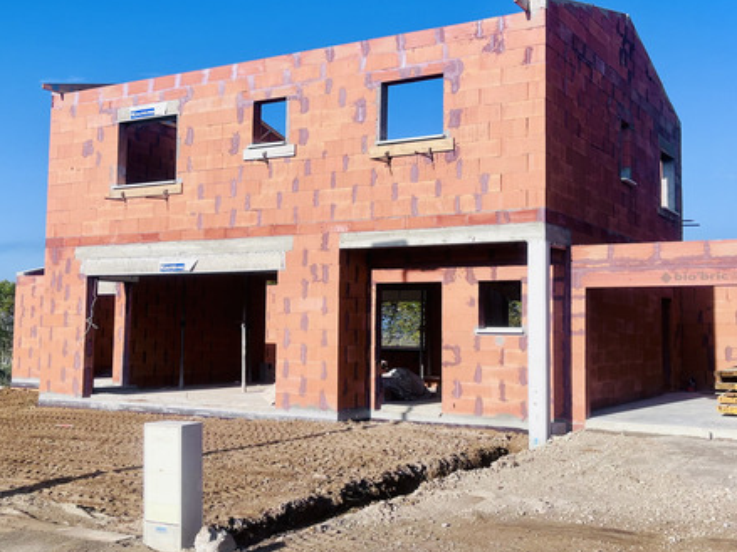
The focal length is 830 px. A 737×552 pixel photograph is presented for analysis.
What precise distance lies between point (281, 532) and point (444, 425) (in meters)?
7.90

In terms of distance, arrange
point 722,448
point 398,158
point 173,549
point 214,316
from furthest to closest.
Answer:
1. point 214,316
2. point 398,158
3. point 722,448
4. point 173,549

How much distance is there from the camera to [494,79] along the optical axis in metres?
15.2

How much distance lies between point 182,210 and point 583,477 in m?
10.4

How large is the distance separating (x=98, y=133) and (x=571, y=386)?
1198cm

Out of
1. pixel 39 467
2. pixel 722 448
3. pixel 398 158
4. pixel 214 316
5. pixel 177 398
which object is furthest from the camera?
pixel 214 316

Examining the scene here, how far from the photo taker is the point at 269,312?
2722 cm

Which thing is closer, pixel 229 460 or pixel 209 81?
pixel 229 460

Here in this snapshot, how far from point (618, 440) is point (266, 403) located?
760cm

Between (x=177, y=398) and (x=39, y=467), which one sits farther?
(x=177, y=398)

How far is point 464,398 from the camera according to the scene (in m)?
15.9

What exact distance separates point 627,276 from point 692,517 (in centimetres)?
641

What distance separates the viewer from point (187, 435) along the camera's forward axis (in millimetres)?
6723

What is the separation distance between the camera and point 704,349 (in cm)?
2293

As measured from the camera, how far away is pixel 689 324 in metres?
23.2

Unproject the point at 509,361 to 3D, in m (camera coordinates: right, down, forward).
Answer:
(2.51, 1.55, 15.45)

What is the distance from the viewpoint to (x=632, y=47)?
63.2 ft

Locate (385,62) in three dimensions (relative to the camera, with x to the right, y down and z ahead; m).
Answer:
(0.30, -4.08, 16.09)

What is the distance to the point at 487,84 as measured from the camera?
15247 mm

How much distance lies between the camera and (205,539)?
6512 millimetres

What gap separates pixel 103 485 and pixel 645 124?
15.4 metres

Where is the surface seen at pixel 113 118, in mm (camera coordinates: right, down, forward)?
(-5970, -3708, 18954)
